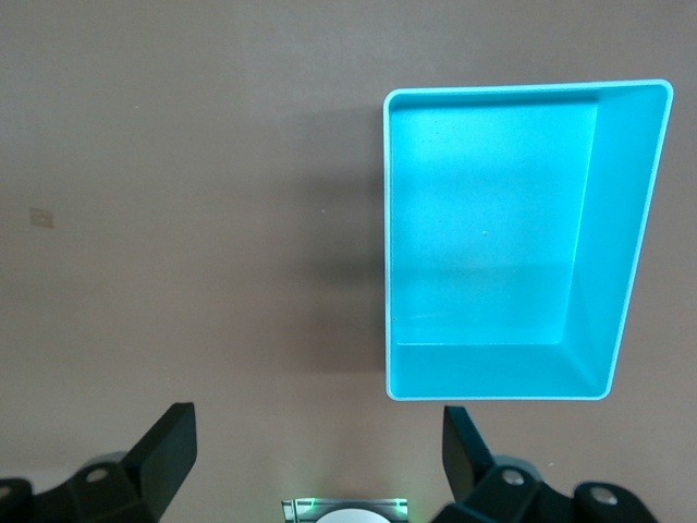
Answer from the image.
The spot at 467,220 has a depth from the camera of 493 mm.
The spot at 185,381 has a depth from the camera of 594 mm.
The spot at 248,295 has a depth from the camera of 542 mm.
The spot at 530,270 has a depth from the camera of 510 mm.
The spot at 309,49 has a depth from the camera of 441 mm.
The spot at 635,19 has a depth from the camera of 416 mm.
